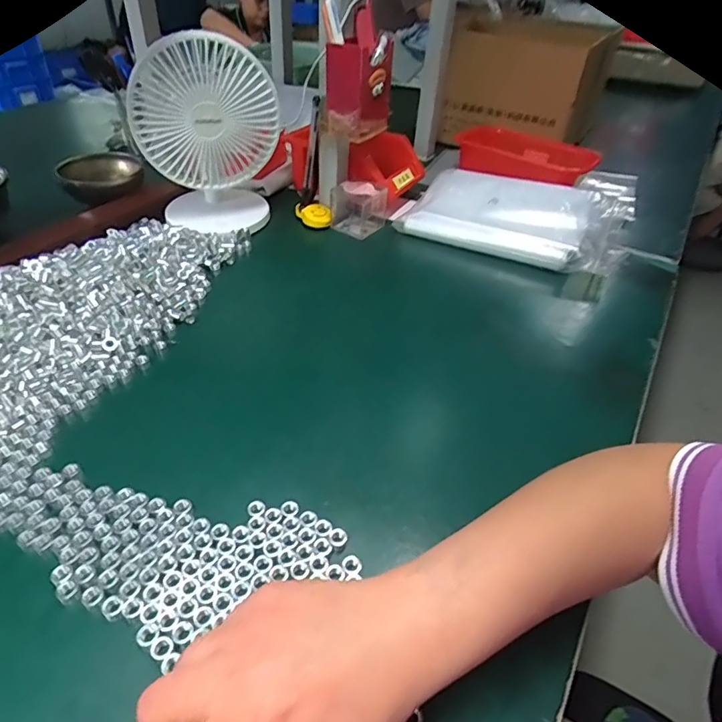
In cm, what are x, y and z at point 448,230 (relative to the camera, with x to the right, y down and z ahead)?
(11.4, -16.9, 65.1)

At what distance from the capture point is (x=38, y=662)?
0.28 m

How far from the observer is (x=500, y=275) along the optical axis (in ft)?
2.09

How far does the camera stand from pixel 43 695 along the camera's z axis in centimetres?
26.9

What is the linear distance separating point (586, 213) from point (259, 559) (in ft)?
1.96

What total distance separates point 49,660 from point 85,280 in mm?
362

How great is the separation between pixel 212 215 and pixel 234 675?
1.952ft

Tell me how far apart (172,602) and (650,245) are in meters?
0.68

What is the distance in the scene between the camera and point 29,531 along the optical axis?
331 mm

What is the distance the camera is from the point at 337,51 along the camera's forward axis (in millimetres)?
574

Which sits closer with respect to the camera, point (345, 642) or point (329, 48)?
point (345, 642)

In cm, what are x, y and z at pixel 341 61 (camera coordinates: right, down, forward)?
(-2.3, -34.4, 57.7)

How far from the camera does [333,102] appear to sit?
0.61 metres

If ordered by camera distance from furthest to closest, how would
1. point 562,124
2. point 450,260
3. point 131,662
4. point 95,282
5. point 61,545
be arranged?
point 562,124 > point 450,260 > point 95,282 > point 61,545 > point 131,662

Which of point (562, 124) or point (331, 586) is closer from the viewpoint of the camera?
point (331, 586)

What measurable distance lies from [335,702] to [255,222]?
590 millimetres

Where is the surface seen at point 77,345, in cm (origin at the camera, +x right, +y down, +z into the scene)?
(-26.0, -1.4, 46.1)

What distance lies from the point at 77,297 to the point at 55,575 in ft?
0.95

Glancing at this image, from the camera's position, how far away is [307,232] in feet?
2.32

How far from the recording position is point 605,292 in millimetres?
596

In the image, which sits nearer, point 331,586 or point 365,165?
point 331,586

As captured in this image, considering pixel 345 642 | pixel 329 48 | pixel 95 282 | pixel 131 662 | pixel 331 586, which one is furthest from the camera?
pixel 329 48

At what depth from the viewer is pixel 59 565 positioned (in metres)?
0.31
